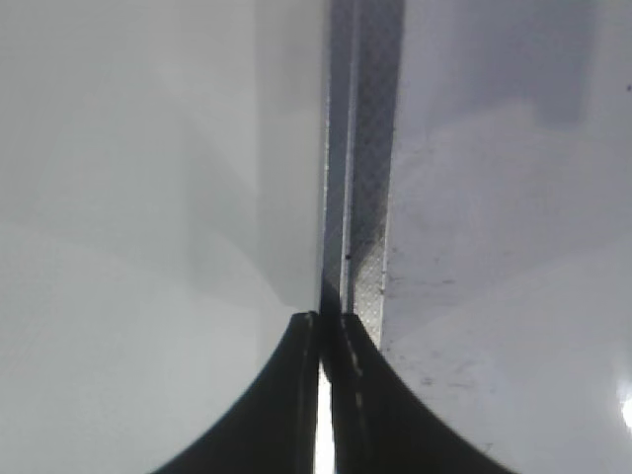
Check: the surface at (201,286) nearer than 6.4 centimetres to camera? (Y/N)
N
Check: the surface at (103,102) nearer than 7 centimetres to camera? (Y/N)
N
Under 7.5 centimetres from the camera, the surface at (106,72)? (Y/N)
N
